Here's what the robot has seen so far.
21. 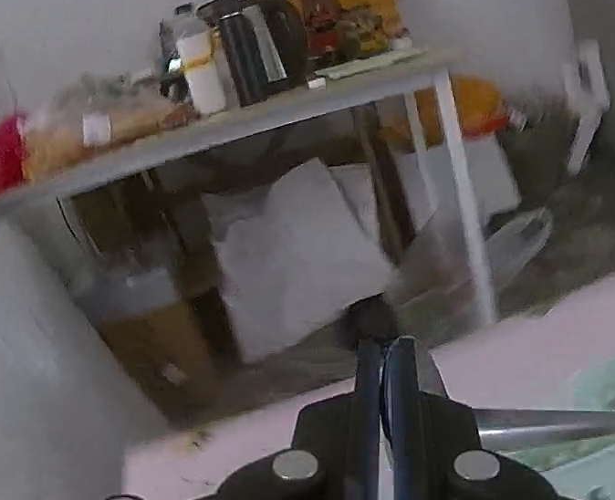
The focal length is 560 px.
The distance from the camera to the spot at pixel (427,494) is 7.7 centimetres.
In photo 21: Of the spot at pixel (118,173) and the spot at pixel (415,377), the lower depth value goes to the spot at pixel (415,377).
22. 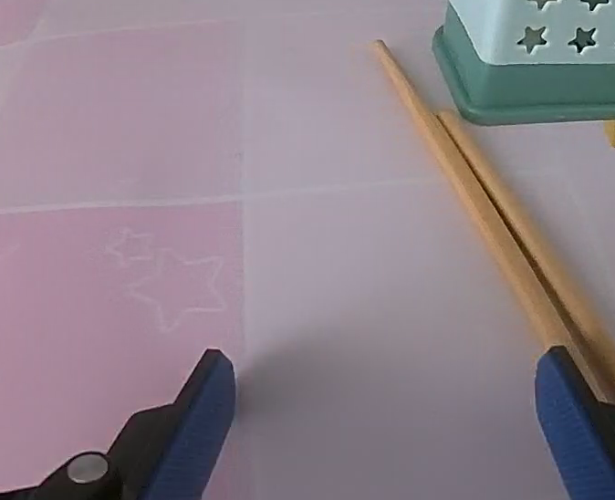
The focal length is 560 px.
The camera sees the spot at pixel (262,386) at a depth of 13.1 centimetres.
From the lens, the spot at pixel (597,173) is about 16.6 centimetres away.
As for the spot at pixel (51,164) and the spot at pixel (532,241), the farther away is the spot at pixel (51,164).
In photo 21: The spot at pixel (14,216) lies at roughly 108.3 centimetres from the camera.
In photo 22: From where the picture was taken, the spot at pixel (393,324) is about 13.9 centimetres away.
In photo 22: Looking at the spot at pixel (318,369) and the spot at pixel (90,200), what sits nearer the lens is the spot at pixel (318,369).
